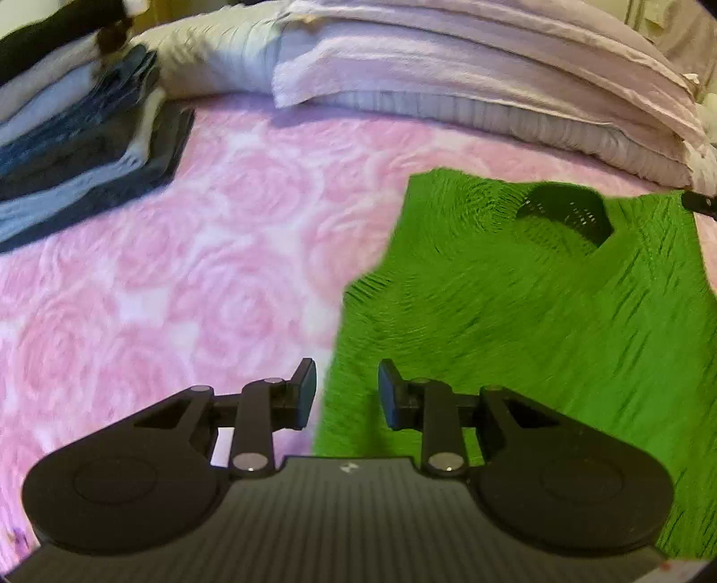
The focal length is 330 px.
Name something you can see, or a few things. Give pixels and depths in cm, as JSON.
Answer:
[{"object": "pink rose-patterned bed cover", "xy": [202, 269], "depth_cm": 26.2}, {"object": "cream pillow", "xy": [215, 54], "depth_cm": 37.6}, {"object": "bright green ribbed knit garment", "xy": [538, 314], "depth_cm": 21.8}]

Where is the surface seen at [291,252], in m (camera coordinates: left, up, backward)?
(0.049, 0.028, -0.276)

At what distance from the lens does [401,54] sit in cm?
35.1

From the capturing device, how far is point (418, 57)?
352 millimetres

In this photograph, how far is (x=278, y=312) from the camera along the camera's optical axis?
24.1 cm

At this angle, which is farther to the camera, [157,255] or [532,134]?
[532,134]

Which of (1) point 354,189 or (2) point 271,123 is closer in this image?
(1) point 354,189

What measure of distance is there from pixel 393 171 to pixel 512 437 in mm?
329

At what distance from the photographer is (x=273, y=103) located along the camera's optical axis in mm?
445

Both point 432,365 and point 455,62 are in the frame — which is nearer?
point 432,365

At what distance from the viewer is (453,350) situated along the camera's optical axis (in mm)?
207

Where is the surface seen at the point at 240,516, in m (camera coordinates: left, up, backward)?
(0.018, -0.039, -0.044)

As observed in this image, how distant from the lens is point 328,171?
0.344 meters

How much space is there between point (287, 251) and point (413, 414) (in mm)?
205

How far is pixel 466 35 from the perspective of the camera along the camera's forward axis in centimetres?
32.7

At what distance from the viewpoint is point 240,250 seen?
0.276m

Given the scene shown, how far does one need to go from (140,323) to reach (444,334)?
0.230 m

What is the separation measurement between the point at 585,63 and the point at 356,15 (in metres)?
0.335
